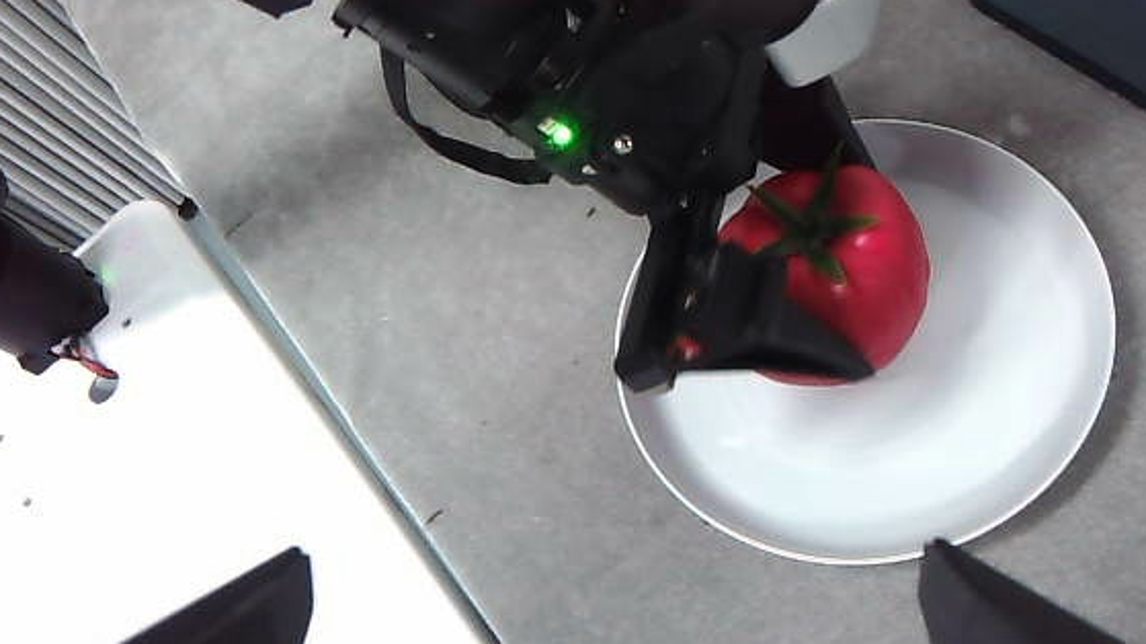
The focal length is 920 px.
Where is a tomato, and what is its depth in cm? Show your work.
Location: (843, 228)
Endpoints: (768, 180), (923, 309)
Apparent size = sqrt((923 - 768)^2 + (309 - 180)^2) = 202 px
Actual size: about 6.8 cm
Depth = focal length * actual size / apparent size = 920 * 6.8 / 202 = 31.0 cm
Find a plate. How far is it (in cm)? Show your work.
Location: (939, 446)
Endpoints: (739, 538), (1057, 192)
Apparent size = sqrt((1057 - 739)^2 + (538 - 192)^2) = 470 px
Actual size: about 17.8 cm
Depth = focal length * actual size / apparent size = 920 * 17.8 / 470 = 34.8 cm
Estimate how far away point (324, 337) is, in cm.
46.8
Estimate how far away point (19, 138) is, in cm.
147.6
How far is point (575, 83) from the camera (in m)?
0.249
